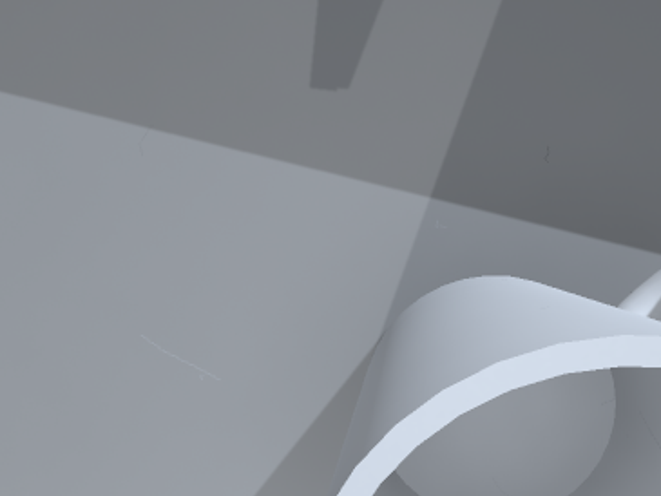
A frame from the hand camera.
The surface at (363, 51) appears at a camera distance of 6.4 inches.
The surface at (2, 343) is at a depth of 6.9 inches.
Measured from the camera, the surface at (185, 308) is 6.7 inches away.
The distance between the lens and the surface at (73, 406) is 6.8 inches.
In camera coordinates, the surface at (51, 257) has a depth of 6.8 inches.
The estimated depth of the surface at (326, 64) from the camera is 6.4 inches.
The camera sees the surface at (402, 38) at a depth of 6.3 inches.
